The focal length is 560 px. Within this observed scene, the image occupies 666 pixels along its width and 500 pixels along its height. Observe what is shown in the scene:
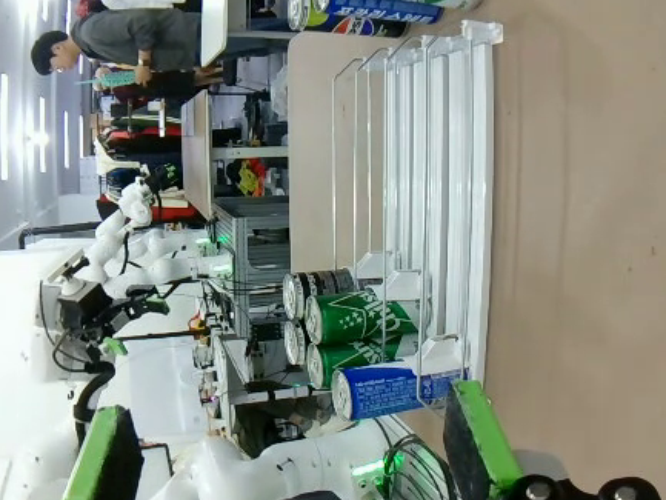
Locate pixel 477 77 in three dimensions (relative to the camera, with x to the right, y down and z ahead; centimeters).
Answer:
(13.9, -16.5, 50.8)

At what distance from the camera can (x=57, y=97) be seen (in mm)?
5328

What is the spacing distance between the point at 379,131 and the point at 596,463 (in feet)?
1.638

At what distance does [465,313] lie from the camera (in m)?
0.557

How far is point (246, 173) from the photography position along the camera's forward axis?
13.897 feet

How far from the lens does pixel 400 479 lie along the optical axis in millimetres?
1029

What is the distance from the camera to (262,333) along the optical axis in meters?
2.985

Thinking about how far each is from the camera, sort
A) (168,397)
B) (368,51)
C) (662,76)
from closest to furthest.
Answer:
(662,76)
(368,51)
(168,397)

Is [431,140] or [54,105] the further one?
[54,105]

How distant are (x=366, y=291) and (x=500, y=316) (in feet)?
0.525

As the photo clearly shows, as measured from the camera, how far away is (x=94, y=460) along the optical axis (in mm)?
114

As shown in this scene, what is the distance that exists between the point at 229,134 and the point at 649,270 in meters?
4.064

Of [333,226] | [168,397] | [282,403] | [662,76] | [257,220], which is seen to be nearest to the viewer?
[662,76]

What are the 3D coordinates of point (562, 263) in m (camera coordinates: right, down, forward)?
(0.186, 0.011, 0.429)

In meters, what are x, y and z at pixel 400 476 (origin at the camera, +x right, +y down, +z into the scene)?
(0.134, 0.441, 1.029)

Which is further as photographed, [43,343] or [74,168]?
[74,168]

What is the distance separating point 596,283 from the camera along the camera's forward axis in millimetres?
394

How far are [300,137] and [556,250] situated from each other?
2.300 feet

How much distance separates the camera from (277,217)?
2757 millimetres

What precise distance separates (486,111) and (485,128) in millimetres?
16

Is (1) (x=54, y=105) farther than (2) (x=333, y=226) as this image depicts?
Yes

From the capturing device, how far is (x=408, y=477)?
1.017 meters

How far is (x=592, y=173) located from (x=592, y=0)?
13.2 centimetres
